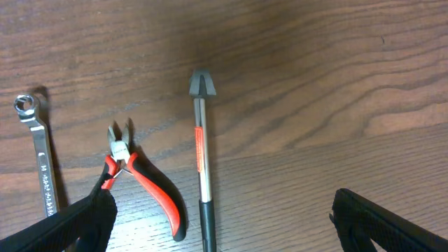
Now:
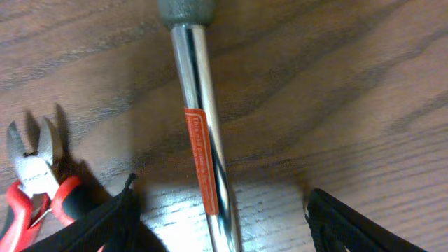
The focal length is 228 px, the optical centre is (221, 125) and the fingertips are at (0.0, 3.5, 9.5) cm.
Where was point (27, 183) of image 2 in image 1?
[115, 154]
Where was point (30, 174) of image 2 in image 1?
[117, 149]
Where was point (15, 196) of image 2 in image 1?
[109, 160]
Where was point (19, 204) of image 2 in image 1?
[110, 164]
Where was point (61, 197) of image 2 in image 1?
[131, 161]
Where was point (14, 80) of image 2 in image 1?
[112, 111]
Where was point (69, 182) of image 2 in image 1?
[134, 155]
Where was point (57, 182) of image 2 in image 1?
[129, 154]
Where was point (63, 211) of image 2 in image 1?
[132, 167]
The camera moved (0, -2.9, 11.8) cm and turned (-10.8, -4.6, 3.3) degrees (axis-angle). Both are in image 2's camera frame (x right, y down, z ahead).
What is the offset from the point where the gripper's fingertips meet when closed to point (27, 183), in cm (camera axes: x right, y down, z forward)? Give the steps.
Match in image 1: (115, 154)
Lens distortion: small
Corrected for the turn = (115, 154) rotated by (10.8, 4.6, -3.3) degrees = (138, 116)
Shift in x = 138 - 27 = 111 px
Pixels from centre = 138 - 221 = -83 px
Depth = (focal length * move right - pixels from centre * move ahead) / shift = (228 * 0 - (-83) * 11.8) / 111 = (0 - (-979.4)) / 111 = 979.4 / 111 = 8.8 cm
Right of the camera = (x - centre x) * depth / focal length = (27 - 221) * 8.8 / 228 = -7.5 cm
Down from the camera = (y - centre y) * depth / focal length = (183 - 125) * 8.8 / 228 = 2.2 cm
From the fingertips = (right, down, depth) - fingertips = (-7.5, 2.2, 8.8) - (0.0, 3.5, 9.5) = (-7.5, -1.3, -0.7) cm
Would closing now pinch that exact spot? no
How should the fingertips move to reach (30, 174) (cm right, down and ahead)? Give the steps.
Match in image 1: (117, 149)
Lens distortion: small
Corrected for the turn = (117, 149) rotated by (10.8, 4.6, -3.3) degrees = (139, 111)
Shift in x = 139 - 30 = 109 px
Pixels from centre = 139 - 221 = -82 px
Depth = (focal length * move right - pixels from centre * move ahead) / shift = (228 * 0 - (-82) * 11.8) / 109 = (0 - (-967.6)) / 109 = 967.6 / 109 = 8.9 cm
Right of the camera ~ -7.6 cm
Down from the camera ~ 2.0 cm
From the fingertips = (right, down, depth) - fingertips = (-7.6, 2.0, 8.9) - (0.0, 3.5, 9.5) = (-7.6, -1.5, -0.6) cm
Would closing now pinch that exact spot? no
